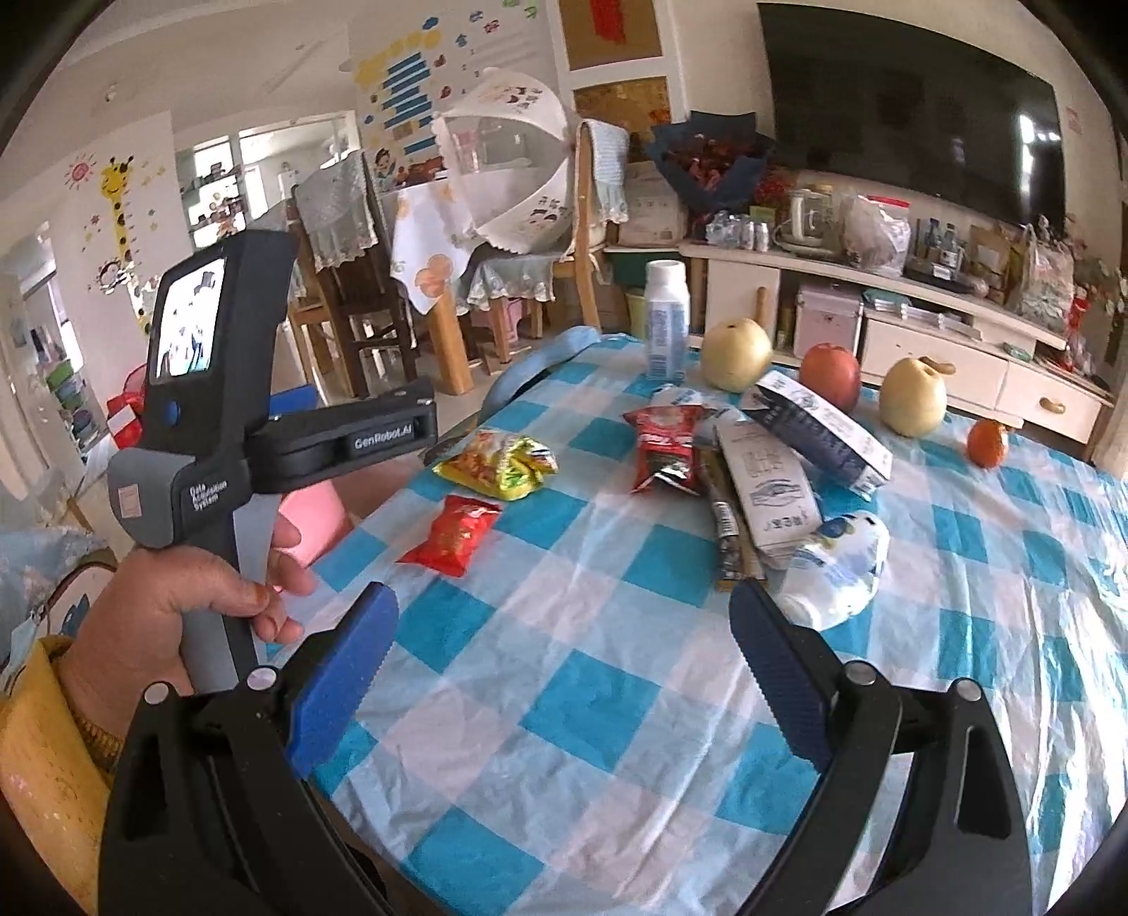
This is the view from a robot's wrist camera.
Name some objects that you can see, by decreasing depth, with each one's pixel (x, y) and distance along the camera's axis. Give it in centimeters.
- wooden chair: [308, 315], 155.5 cm
- wooden chair: [366, 308], 139.3 cm
- white carton box: [657, 215], 137.6 cm
- wooden chair: [586, 256], 134.3 cm
- dark flower bouquet: [713, 163], 110.0 cm
- white plastic bottle: [666, 291], 42.1 cm
- yellow pear: [735, 354], 41.3 cm
- red apple: [830, 370], 36.9 cm
- red snack packet: [665, 433], 34.3 cm
- yellow snack packet: [495, 463], 32.9 cm
- yellow pear: [913, 395], 31.9 cm
- red snack packet: [454, 537], 28.3 cm
- white plastic bottle: [836, 571], 21.7 cm

